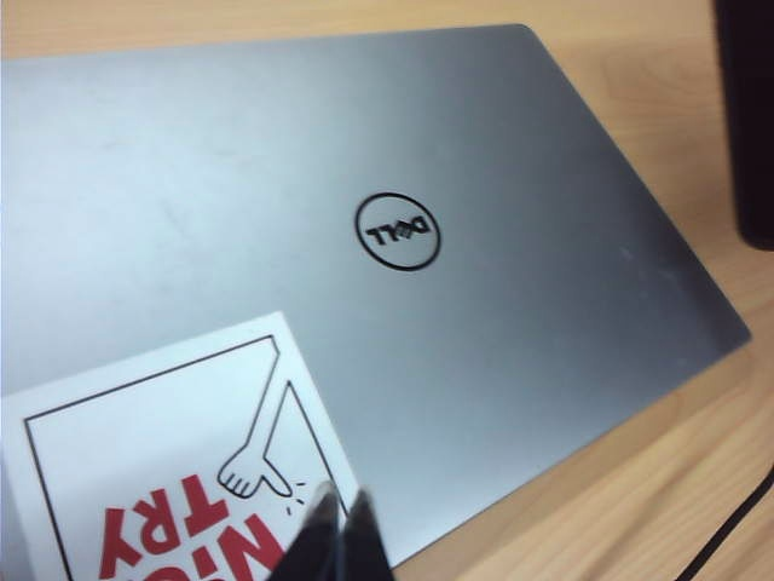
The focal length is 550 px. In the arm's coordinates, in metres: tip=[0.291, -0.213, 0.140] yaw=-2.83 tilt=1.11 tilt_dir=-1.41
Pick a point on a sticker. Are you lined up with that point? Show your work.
Sticker: at (173, 462)
Spot straight below the gripper: (279, 571)
Offset right in the image: about -0.036 m
Offset up in the image: about 0.027 m
Image right, in the arm's axes = (cos(yaw), sin(yaw)) = (cos(-2.83), sin(-2.83)) = (-0.952, -0.307)
Image up, in the arm's axes = (-sin(yaw), cos(yaw)) = (0.307, -0.952)
Move = offset right * image right + offset up * image up = -0.036 * (-0.952, -0.307) + 0.027 * (0.307, -0.952) = (0.043, -0.015) m
Goal = tip + move = (0.291, -0.213) + (0.043, -0.015) = (0.334, -0.228) m
Distance to move = sqrt(0.043^2 + (-0.015)^2) = 0.046 m
Lined up (within 0.02 m)? 0.046 >= 0.02, so no
